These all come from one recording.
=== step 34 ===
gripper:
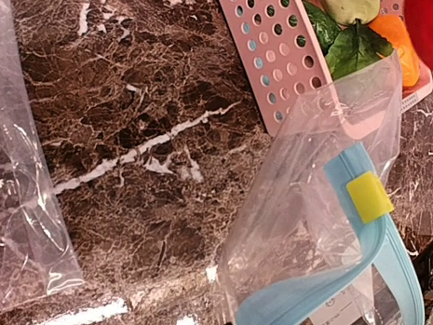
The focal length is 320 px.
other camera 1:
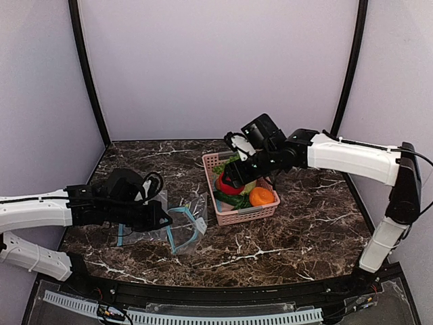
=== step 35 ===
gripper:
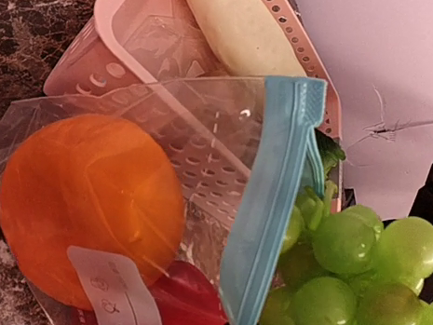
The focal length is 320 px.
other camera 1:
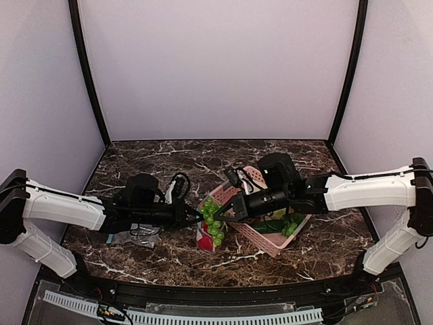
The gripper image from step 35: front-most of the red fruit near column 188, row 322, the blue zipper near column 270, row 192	the blue zipper
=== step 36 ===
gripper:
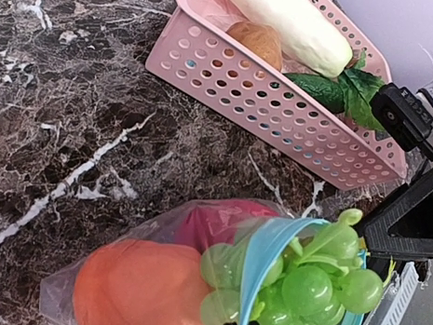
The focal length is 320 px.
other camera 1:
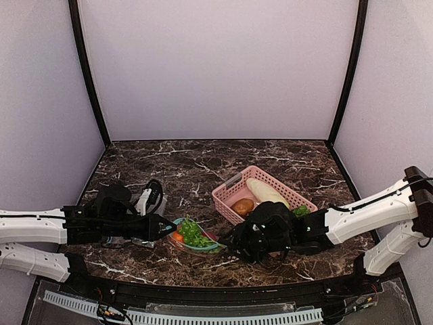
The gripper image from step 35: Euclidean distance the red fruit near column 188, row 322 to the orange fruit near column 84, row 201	6.3 cm
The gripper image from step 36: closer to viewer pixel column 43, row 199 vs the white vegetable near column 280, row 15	pixel column 43, row 199
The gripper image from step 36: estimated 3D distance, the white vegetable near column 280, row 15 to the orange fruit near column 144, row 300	30.1 cm
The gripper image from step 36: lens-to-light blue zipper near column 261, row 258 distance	9.5 cm
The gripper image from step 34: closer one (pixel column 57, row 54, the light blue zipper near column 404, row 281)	the light blue zipper near column 404, row 281
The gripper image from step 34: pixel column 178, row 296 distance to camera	21.1 cm
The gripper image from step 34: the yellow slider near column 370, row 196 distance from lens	9.0 cm
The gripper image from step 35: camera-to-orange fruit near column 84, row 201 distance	10.5 cm
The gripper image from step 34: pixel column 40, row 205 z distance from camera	16.9 cm
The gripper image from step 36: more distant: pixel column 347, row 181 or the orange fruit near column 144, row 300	pixel column 347, row 181
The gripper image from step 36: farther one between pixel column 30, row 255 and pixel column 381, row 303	pixel column 381, row 303
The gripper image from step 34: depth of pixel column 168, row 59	22.2 cm
